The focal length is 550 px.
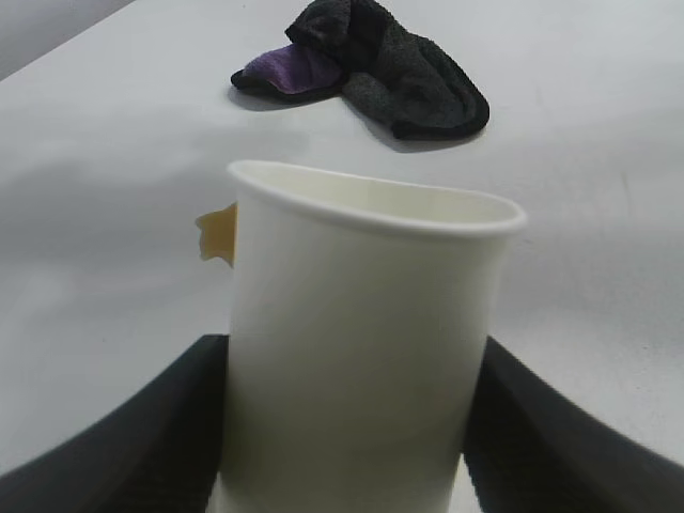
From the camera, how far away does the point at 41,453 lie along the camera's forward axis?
15.7 centimetres

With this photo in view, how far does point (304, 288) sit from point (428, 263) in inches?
0.76

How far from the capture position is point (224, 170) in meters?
0.271

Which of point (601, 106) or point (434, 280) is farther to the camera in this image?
point (601, 106)

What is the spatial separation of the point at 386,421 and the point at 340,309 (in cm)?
2.1

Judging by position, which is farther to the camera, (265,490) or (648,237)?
(648,237)

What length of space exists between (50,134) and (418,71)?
0.690ft

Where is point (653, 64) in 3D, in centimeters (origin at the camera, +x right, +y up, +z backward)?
(21.4, 12.4, -36.2)

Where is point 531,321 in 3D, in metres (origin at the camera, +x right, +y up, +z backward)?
(0.069, -0.027, -0.193)

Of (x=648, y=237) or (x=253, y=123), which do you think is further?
(x=253, y=123)

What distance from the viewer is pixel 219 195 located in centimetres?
25.5

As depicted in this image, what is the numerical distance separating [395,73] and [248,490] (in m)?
0.266

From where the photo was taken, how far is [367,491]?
3.57 inches

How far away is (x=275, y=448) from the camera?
91 millimetres

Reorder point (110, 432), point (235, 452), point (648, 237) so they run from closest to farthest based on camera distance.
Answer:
point (110, 432) → point (235, 452) → point (648, 237)

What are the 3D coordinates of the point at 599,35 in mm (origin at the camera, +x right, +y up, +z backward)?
(197, 159, -403)

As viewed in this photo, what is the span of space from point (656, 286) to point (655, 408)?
0.059 metres

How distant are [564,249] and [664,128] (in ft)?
0.435

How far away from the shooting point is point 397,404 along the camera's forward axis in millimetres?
87

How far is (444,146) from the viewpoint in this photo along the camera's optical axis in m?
0.287

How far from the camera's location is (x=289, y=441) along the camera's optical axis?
3.51 inches

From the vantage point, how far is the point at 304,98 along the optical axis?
327mm

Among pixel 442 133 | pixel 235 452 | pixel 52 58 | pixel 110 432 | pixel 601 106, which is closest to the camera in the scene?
pixel 110 432
